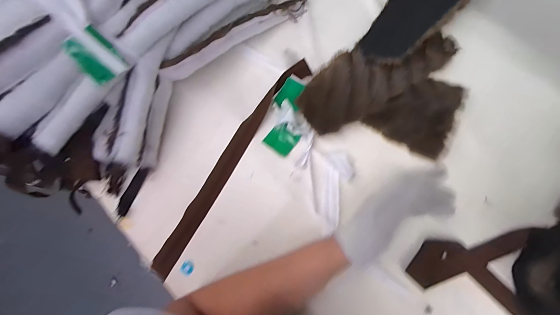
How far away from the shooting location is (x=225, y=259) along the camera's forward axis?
0.396 m

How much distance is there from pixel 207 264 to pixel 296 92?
29.2cm

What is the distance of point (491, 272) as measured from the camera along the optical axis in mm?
372

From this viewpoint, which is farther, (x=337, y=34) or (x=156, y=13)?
(x=337, y=34)

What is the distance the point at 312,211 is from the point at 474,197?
23.1 cm

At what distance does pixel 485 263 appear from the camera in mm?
375

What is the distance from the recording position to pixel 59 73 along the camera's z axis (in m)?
0.344

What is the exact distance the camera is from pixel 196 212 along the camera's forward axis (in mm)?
416

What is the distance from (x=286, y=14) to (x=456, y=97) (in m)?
0.305

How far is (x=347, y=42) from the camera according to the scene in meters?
0.480

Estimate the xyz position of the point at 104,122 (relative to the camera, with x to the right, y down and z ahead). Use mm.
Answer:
(-249, -50, 390)

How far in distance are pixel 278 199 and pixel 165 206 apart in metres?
0.174

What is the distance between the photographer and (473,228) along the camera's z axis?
1.252 ft

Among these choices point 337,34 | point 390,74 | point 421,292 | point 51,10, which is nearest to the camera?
point 51,10

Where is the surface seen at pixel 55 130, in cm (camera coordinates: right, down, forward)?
(-28.5, -3.4, 35.0)

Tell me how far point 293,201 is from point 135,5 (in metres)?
0.336

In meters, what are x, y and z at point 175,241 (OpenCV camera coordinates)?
(-0.156, 0.125, 0.409)

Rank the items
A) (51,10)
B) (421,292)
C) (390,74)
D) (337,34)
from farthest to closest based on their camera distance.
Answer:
(337,34)
(390,74)
(421,292)
(51,10)

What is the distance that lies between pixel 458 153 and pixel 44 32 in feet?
1.843

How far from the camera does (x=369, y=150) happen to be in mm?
419

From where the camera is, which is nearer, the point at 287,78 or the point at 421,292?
the point at 421,292

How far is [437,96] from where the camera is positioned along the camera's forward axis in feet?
1.379

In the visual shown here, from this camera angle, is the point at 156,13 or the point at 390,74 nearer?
the point at 156,13
